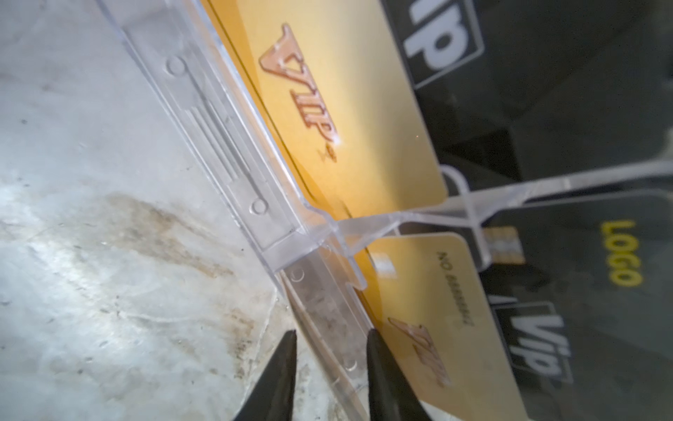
Q1. How far left/right, up/down and in/out from the fingertips is the gold credit card near (314,53)? Use m. Use signs: + is left and down and forward.
A1. 0.003, -0.093, 0.004

